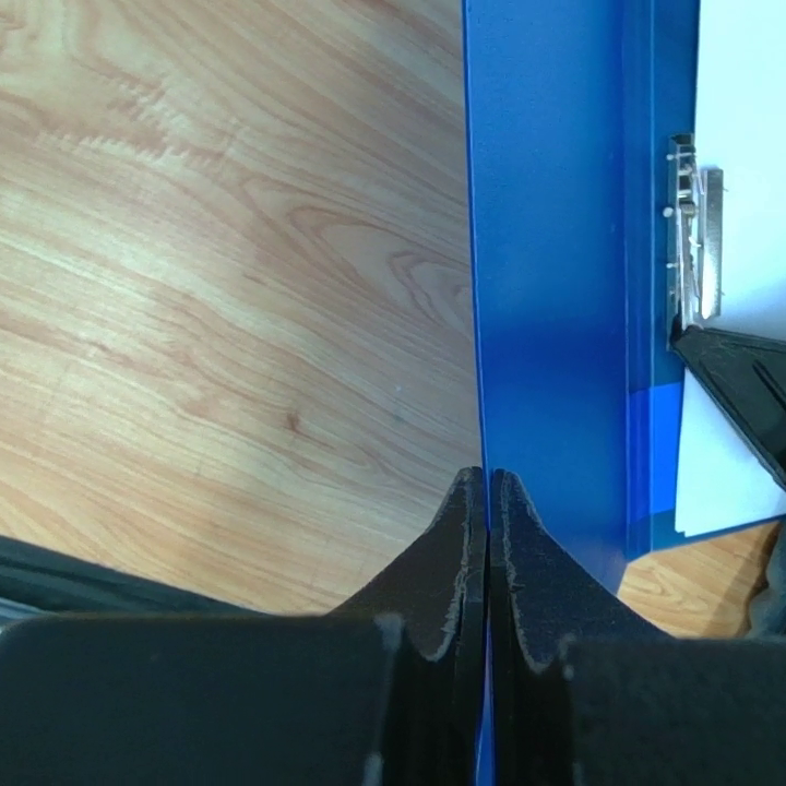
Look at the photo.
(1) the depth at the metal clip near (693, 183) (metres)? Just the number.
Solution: 0.323
